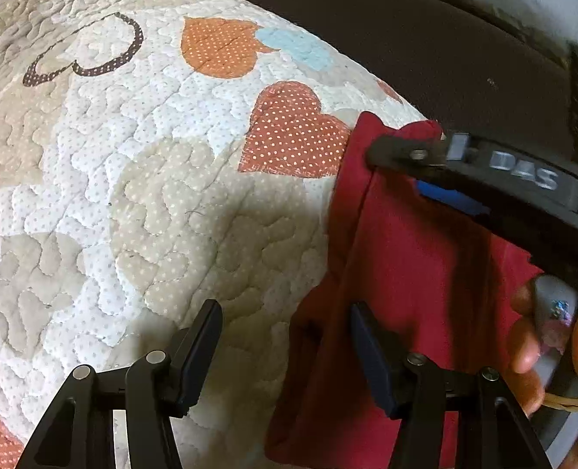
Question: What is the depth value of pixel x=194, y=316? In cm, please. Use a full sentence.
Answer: The distance from the camera to pixel x=194, y=316 comes out to 11.6 cm.

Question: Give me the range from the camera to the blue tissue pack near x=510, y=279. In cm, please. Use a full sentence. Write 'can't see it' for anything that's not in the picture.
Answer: can't see it

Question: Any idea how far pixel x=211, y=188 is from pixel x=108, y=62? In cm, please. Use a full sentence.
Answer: Measured point to point, pixel x=211, y=188 and pixel x=108, y=62 are 13.7 cm apart.

